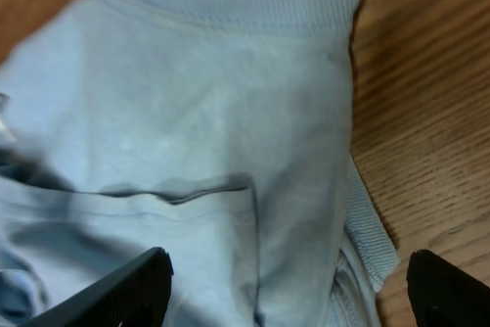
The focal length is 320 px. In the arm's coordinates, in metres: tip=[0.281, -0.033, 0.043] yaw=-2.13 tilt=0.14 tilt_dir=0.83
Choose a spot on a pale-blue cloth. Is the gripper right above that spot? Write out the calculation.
Pale-blue cloth: at (172, 115)
Spot straight below the gripper: (299, 208)
Offset right in the image ~ -0.051 m
Offset up in the image ~ 0.034 m
Image right, in the arm's axes = (cos(yaw), sin(yaw)) = (cos(-2.13), sin(-2.13)) = (-0.531, -0.848)
Image up, in the arm's axes = (-sin(yaw), cos(yaw)) = (0.848, -0.531)
Move = offset right * image right + offset up * image up = -0.051 * (-0.531, -0.848) + 0.034 * (0.848, -0.531) = (0.056, 0.025) m
Goal = tip + move = (0.281, -0.033) + (0.056, 0.025) = (0.337, -0.008) m
Distance to move = sqrt(0.056**2 + 0.025**2) = 0.061 m
Lined up (within 0.02 m)? 0.061 >= 0.02, so no
